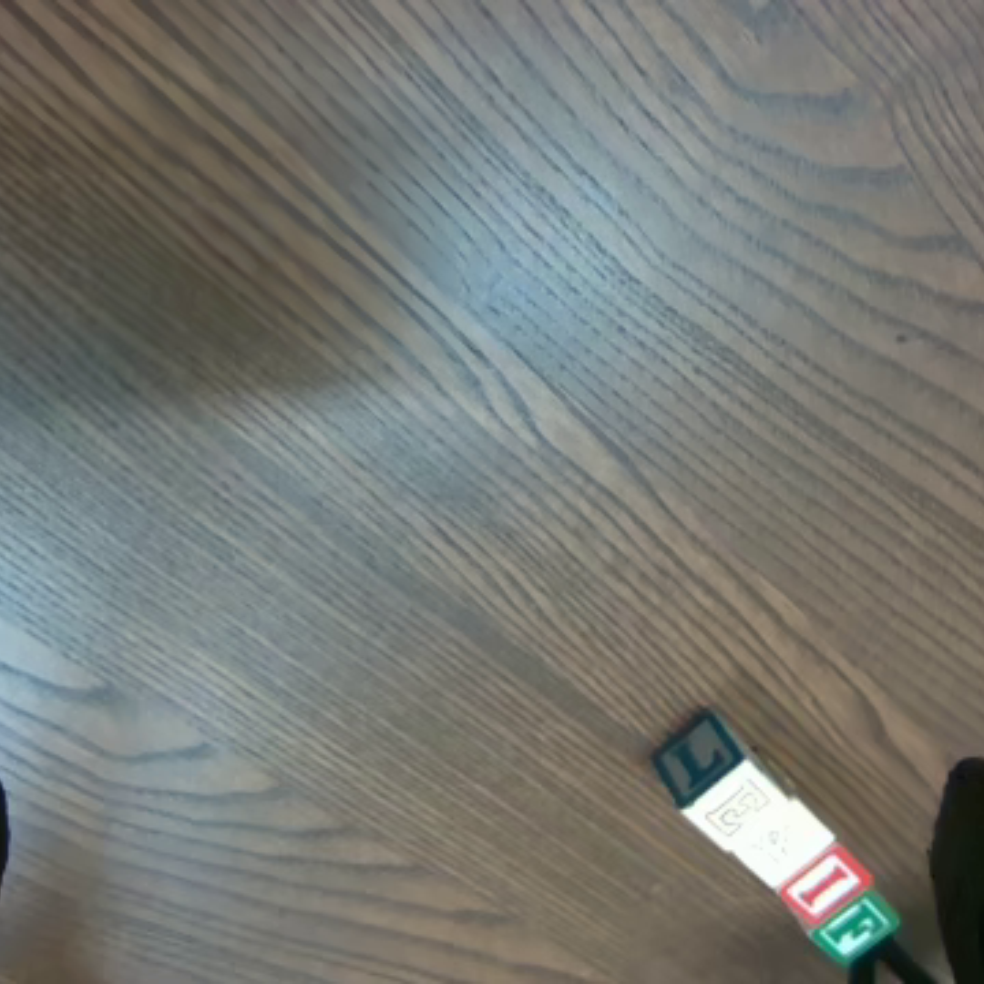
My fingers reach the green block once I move 160 mm to the right, 231 mm down and 165 mm forward.
